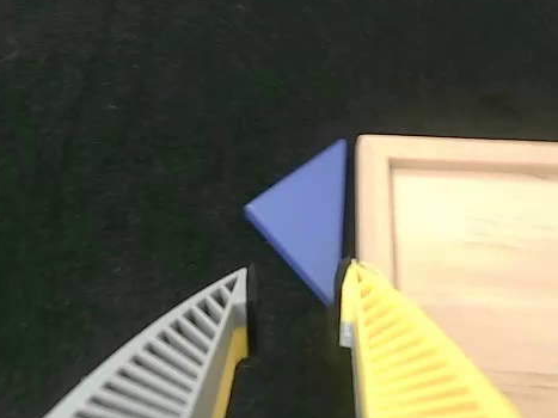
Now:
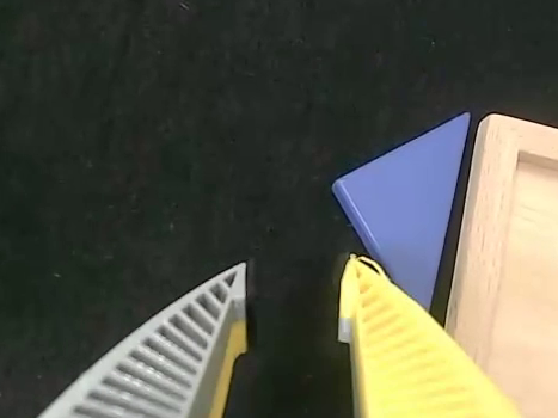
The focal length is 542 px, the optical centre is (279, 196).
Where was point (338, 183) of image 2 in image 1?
[250, 210]
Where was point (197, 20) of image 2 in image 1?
[122, 115]
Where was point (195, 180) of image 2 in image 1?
[133, 231]
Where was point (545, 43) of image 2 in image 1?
[396, 83]
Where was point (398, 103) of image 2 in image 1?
[290, 144]
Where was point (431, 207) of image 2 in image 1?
[327, 211]
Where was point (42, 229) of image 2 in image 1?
[9, 292]
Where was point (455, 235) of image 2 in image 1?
[355, 233]
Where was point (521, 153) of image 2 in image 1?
[391, 159]
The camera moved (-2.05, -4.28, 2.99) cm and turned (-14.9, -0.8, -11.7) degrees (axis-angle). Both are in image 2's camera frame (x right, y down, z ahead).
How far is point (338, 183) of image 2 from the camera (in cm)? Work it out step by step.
In image 1: (250, 210)
Lens distortion: small
With the camera's turn undone = (250, 210) rotated by (14.9, 0.8, 11.7) degrees = (269, 62)
Parallax in y = 62 - 183 = -121 px
Pixels from centre = 62 - 196 = -134 px
Depth = (focal length × move down - pixels from centre × move ahead) / parallax = (542 × (-4.28) - (-134) × 2.99) / (-121) = (-2319.76 - (-400.66)) / (-121) = -1919.1 / (-121) = 15.9 cm
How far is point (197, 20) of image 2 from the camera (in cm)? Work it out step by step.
In image 1: (122, 115)
Lens distortion: small
With the camera's turn undone = (122, 115) rotated by (14.9, 0.8, 11.7) degrees = (154, -70)
Parallax in y = -70 - 20 = -90 px
Pixels from centre = -70 - 196 = -266 px
Depth = (focal length × move down - pixels from centre × move ahead) / parallax = (542 × (-4.28) - (-266) × 2.99) / (-90) = (-2319.76 - (-795.34)) / (-90) = -1524.42 / (-90) = 16.9 cm
